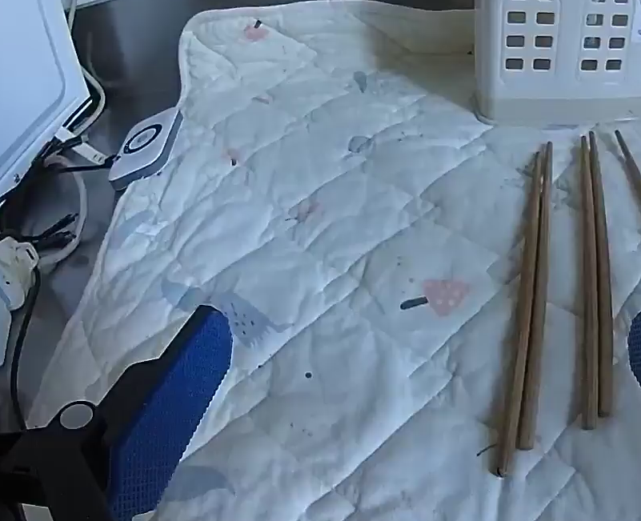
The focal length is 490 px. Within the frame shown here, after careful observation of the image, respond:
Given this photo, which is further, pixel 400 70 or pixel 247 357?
pixel 400 70

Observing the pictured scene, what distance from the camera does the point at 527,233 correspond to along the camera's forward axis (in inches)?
10.95

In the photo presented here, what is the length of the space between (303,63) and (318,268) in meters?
0.289

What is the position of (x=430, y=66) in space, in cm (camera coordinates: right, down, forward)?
(10.9, -19.8, 46.5)

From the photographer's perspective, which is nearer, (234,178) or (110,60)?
(234,178)

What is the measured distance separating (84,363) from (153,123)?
25.6 centimetres

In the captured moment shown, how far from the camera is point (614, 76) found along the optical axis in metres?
0.324

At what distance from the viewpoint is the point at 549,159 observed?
0.324 metres

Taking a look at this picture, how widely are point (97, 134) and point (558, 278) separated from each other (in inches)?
19.34

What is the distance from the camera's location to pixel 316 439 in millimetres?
217

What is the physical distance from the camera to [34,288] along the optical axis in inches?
12.42

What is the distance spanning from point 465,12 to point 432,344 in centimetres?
34.5

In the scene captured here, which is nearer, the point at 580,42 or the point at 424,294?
the point at 424,294

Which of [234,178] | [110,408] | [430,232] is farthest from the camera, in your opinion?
[234,178]

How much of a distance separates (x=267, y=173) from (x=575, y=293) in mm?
237

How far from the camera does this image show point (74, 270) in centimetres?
34.9

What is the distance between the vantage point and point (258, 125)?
0.431 m

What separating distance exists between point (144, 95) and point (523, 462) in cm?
55.5

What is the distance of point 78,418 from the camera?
79mm

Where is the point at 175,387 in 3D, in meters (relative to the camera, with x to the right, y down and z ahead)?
(-0.030, 0.026, 0.094)

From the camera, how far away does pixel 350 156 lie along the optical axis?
1.219ft

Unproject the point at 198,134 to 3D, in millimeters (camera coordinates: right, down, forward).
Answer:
(-115, -111, 437)

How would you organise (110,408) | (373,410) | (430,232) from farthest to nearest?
(430,232), (373,410), (110,408)
